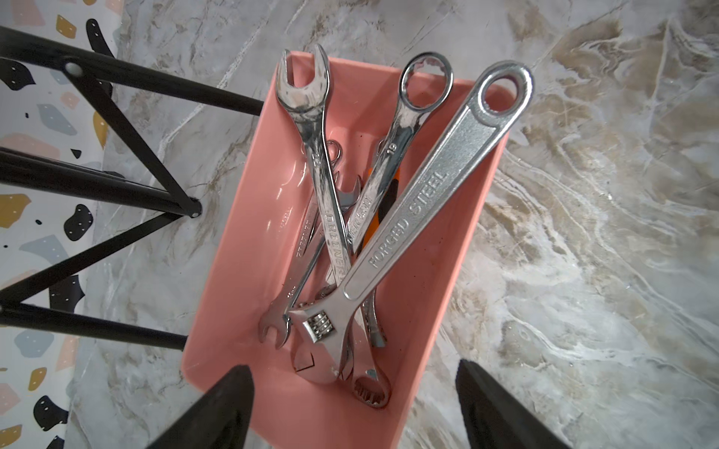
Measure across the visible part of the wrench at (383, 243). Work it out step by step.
Actual span: about 20.9 cm
Opposite edges: (312, 345), (511, 61)
Span in the image = sqrt((511 - 312)^2 + (345 - 61)^2) = 347 px
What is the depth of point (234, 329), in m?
0.209
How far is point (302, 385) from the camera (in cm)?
20.1
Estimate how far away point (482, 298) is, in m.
0.204
